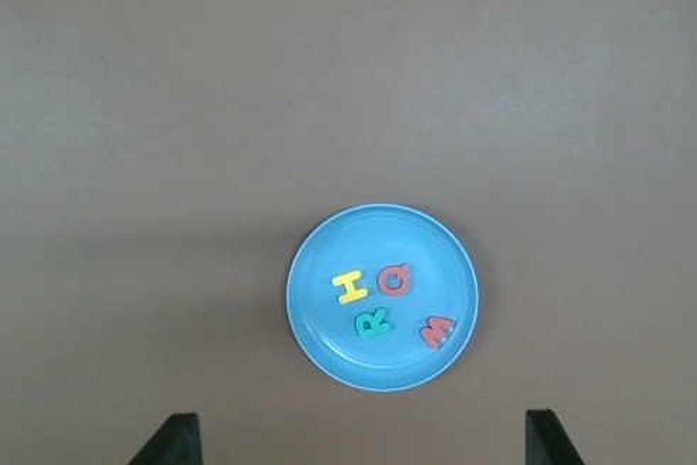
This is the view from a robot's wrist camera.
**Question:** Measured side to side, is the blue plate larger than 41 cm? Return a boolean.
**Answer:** false

